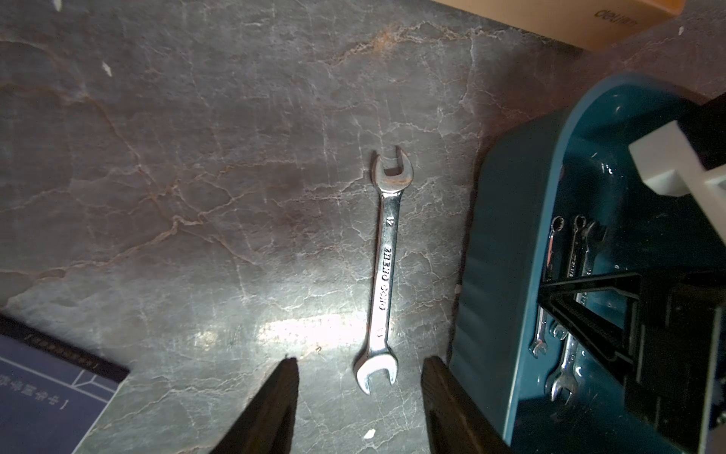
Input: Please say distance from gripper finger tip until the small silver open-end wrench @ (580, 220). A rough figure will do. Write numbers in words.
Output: twenty-two centimetres
